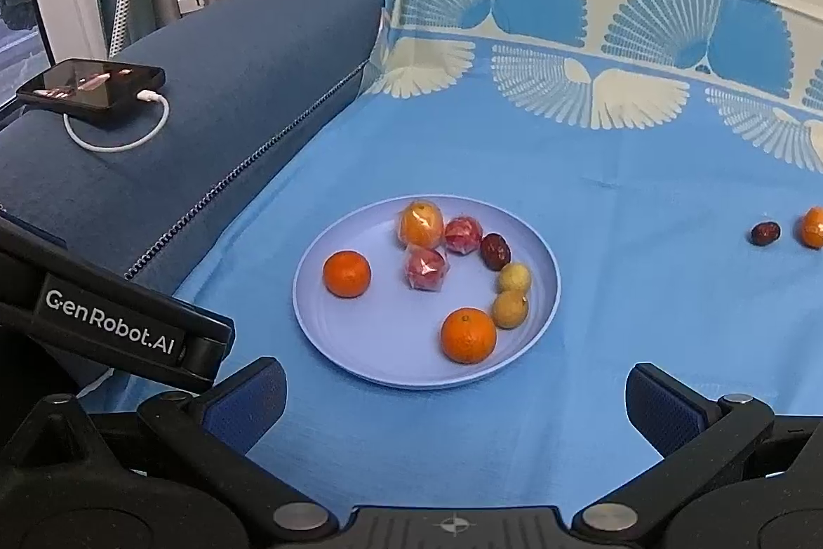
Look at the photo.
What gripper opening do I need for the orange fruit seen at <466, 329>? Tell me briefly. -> Around 3.7cm across.
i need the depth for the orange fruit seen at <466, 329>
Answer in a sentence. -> The camera is 34.4cm from the orange fruit seen at <466, 329>.
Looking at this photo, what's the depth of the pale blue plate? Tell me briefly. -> About 37.3cm from the camera.
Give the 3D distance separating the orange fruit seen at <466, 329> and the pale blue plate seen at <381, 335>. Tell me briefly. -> About 6.9cm.
